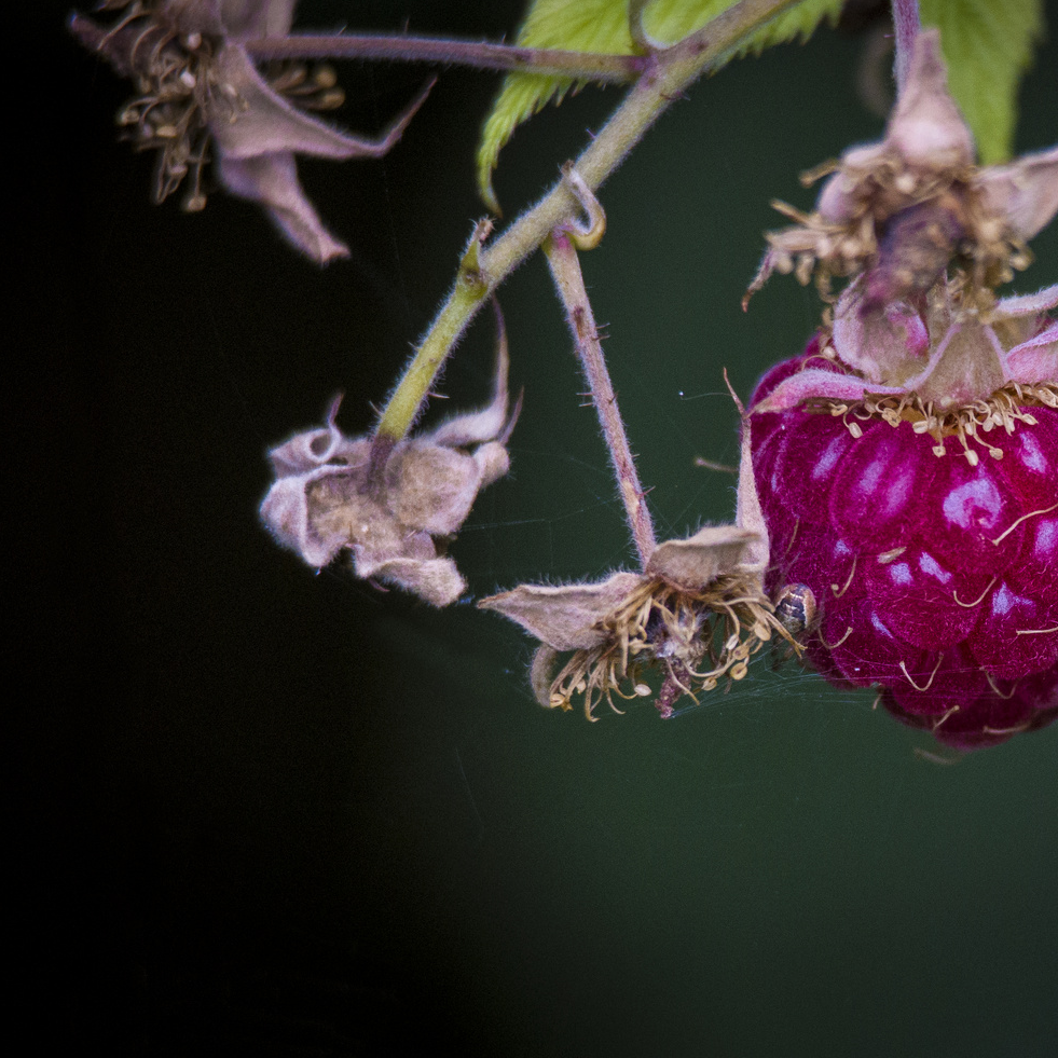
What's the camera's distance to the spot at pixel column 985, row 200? 5.7 cm
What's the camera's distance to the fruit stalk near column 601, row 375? 6.8 cm
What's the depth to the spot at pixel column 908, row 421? 7.0 cm
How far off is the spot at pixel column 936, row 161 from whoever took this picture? 5.5 cm
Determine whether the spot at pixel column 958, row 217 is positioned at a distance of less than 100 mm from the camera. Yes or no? yes
